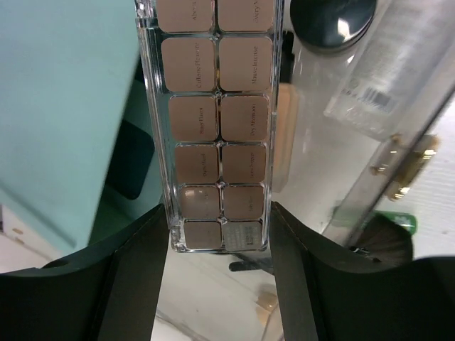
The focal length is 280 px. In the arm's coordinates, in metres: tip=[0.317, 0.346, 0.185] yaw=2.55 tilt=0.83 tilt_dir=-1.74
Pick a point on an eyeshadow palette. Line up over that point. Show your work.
Eyeshadow palette: at (210, 52)
Where the gripper would land: (219, 208)
Offset right in the picture ≈ 0.016 m (measured in the arm's xy plane; from this camera angle, the point appears left of the landing spot)
Offset up in the picture ≈ 0.067 m
Picture right, in the arm's axes = (cos(yaw), sin(yaw)) = (cos(2.55), sin(2.55)) = (-0.830, 0.558)
Picture up, in the arm's axes = (-sin(yaw), cos(yaw)) = (-0.558, -0.830)
Move = offset right × picture right + offset up × picture up = 0.016 × (-0.830, 0.558) + 0.067 × (-0.558, -0.830) = (-0.051, -0.047) m
Target = tip + move = (0.317, 0.346) + (-0.051, -0.047) = (0.266, 0.299) m
Distance to move = √((-0.051)² + (-0.047)²) = 0.069 m
Lined up already (within 0.02 m)? 0.069 ≥ 0.02, so no
